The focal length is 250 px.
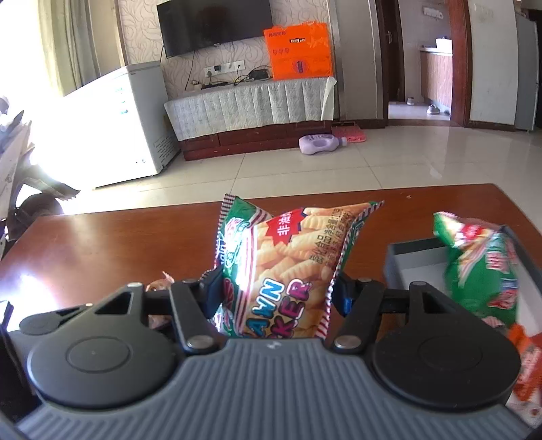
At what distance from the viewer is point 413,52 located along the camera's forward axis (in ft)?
8.468

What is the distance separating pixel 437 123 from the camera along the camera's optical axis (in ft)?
6.856

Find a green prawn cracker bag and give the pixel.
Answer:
(285, 264)

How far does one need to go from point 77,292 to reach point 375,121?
7.493 feet

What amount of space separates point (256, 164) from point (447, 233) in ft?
5.058

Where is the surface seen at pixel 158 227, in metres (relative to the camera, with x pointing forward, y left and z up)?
(0.383, 0.196, -0.035)

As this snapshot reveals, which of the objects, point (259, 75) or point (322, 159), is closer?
point (322, 159)

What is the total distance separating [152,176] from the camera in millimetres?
1808

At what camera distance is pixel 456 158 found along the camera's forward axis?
140.9 cm

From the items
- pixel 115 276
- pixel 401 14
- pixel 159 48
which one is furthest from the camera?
pixel 401 14

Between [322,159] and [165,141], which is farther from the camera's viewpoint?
[165,141]

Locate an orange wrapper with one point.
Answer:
(528, 369)

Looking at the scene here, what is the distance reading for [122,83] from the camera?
1315mm

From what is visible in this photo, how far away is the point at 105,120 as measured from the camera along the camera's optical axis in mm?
1455

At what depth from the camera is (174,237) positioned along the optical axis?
355 millimetres

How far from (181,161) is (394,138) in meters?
1.765

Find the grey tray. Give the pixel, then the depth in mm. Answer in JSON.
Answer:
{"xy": [407, 257], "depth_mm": 231}

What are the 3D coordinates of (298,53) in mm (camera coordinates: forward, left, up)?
(1423, -146, 1001)

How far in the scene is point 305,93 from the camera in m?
1.568

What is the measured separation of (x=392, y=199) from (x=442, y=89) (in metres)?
3.056
